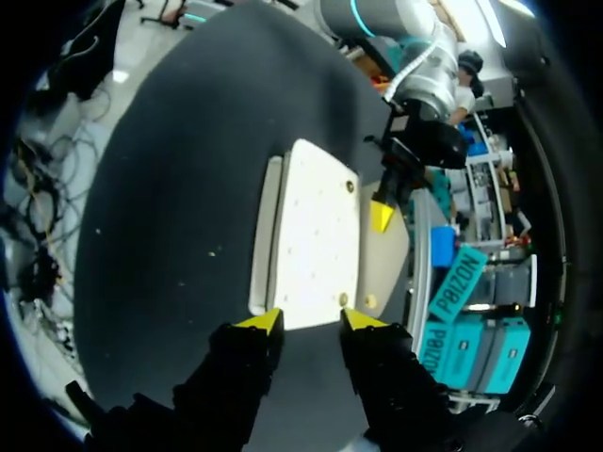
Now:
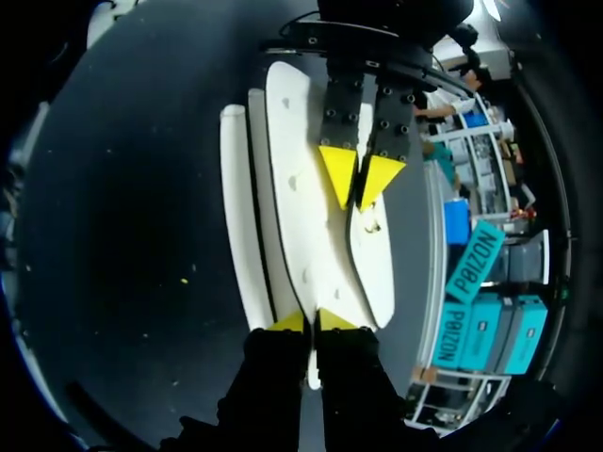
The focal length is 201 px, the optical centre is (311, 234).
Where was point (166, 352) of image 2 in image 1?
[191, 299]
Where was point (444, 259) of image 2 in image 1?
[428, 280]
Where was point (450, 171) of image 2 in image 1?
[447, 199]
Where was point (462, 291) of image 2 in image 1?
[444, 311]
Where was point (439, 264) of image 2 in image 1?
[423, 285]
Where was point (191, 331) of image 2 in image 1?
[211, 287]
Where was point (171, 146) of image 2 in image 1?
[212, 173]
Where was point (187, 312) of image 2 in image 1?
[210, 274]
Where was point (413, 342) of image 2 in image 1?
hidden
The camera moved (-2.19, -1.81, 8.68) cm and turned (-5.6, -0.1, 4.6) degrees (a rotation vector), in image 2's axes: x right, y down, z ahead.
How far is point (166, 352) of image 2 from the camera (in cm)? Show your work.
Same point in image 1: (191, 299)
Lens distortion: too large to triangulate
Depth by eye ≈ 8.6 cm
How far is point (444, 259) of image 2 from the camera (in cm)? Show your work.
Same point in image 1: (428, 280)
Lens distortion: too large to triangulate
Depth by eye ≈ 72.6 cm
